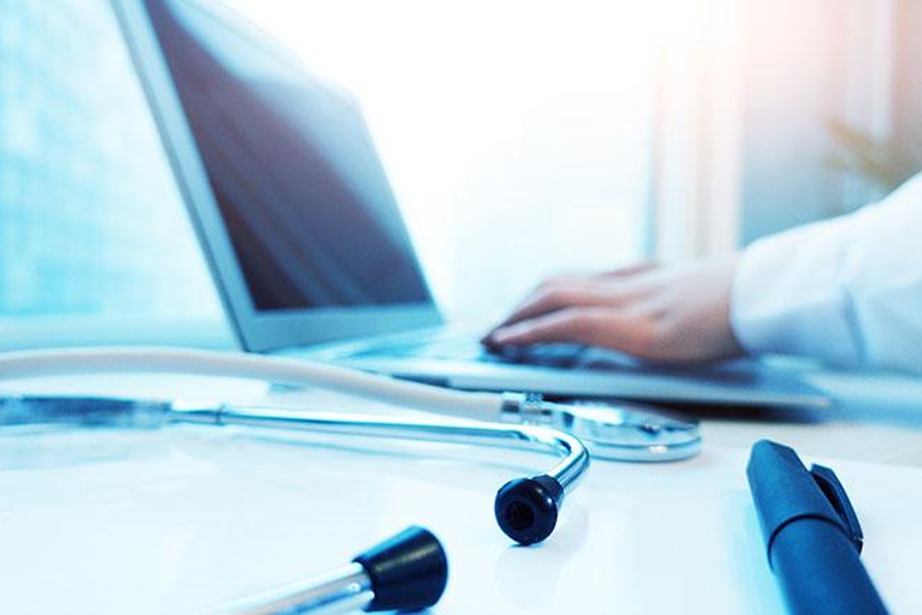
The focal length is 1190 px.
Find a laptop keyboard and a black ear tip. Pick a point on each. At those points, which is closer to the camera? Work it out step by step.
Laptop keyboard: at (480, 352), depth ≈ 52.7 cm
Black ear tip: at (528, 508), depth ≈ 26.2 cm
Comparison: 26.2 < 52.7
Answer: black ear tip
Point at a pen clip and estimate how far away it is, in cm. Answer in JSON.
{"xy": [839, 502], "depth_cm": 26.8}
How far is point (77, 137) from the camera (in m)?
0.62
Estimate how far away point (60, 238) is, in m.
0.62
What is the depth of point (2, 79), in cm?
57.2
